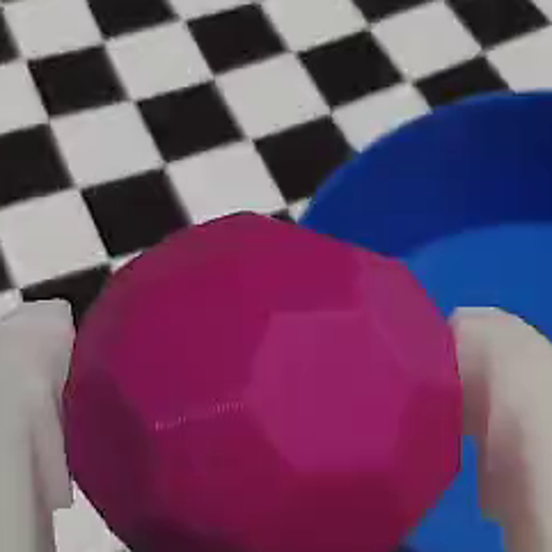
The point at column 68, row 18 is 0cm above the table.
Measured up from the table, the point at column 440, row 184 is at 2cm.
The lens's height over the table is 21cm.
